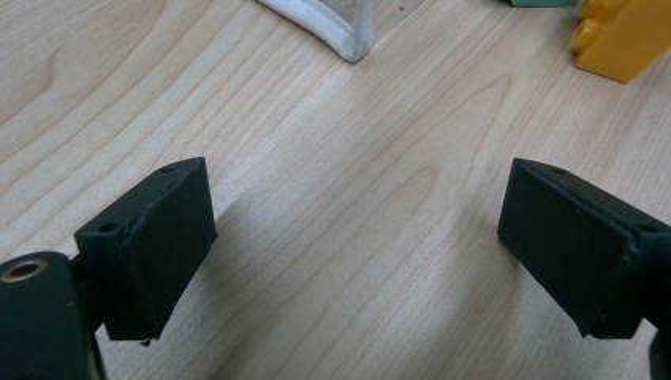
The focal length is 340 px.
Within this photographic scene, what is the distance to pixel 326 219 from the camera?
10.1 cm

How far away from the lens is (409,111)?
0.382 feet

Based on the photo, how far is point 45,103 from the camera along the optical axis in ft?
0.379

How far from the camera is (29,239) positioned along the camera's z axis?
3.85 inches

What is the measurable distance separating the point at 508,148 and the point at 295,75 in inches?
3.01

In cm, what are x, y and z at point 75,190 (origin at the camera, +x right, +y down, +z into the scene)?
(-7.9, 0.0, 10.4)

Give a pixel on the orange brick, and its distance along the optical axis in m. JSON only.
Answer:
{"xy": [625, 35], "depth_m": 0.113}

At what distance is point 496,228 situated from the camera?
101 mm

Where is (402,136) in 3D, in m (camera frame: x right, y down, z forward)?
(0.022, -0.017, 0.112)

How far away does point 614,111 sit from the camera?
11.8 cm

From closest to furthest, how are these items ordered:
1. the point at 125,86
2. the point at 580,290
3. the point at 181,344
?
the point at 580,290 < the point at 181,344 < the point at 125,86

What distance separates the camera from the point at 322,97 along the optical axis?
11.8cm

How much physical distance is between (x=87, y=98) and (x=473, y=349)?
0.471 feet

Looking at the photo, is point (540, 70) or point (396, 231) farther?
point (540, 70)

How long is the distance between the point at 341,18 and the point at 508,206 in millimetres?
88

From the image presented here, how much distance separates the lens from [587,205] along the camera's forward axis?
0.199ft

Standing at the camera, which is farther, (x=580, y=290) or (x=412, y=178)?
(x=412, y=178)

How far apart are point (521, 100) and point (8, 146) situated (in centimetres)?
17.0
